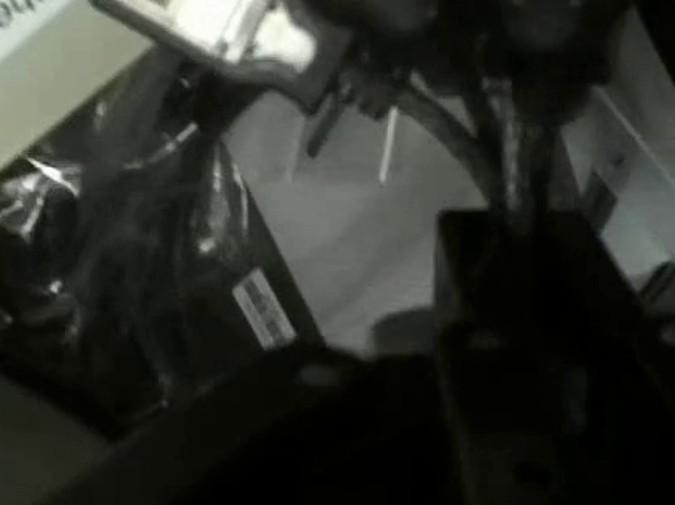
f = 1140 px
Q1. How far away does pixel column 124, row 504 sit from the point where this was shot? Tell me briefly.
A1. About 4 inches.

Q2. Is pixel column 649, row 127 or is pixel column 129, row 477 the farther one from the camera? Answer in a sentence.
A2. Pixel column 649, row 127 is the farther one.

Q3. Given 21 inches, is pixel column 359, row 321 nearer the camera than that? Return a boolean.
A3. True

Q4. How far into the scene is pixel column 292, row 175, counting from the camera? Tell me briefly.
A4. Looks like 12 inches.

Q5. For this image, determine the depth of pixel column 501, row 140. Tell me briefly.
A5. 6 inches, roughly.

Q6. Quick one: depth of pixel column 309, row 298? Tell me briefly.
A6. Somewhere near 12 inches.

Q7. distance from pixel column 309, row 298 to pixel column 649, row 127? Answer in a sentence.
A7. The distance is about 4 inches.

